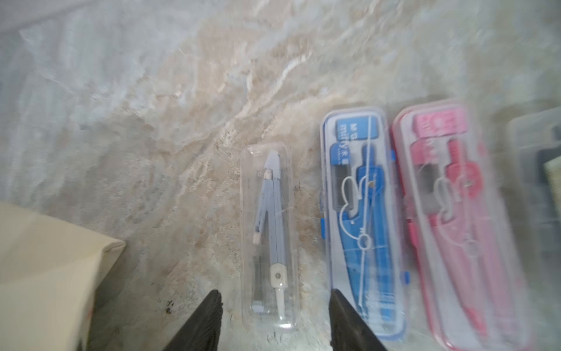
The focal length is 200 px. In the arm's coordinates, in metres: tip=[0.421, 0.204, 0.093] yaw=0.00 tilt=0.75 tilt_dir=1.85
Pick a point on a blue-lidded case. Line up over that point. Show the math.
Blue-lidded case: pixel (363, 224)
Where the gripper would land: (295, 271)
Offset right in the image ≈ 0.052 m
Offset up in the image ≈ 0.034 m
Image right, in the arm's axes = (cos(yaw), sin(yaw)) = (cos(0.00), sin(0.00)) = (1.000, 0.000)
Image up, in the arm's axes = (-sin(yaw), cos(yaw)) = (0.000, 1.000)
Move = offset right × image right + offset up × image up = 0.052 × (1.000, 0.000) + 0.034 × (0.000, 1.000) = (0.052, 0.034) m
New position = tip + move = (0.421, 0.204) + (0.052, 0.034) = (0.473, 0.238) m
Length of the move = √(0.052² + 0.034²) = 0.062 m
Lined up to begin with (within 0.02 m)? 0.062 ≥ 0.02, so no
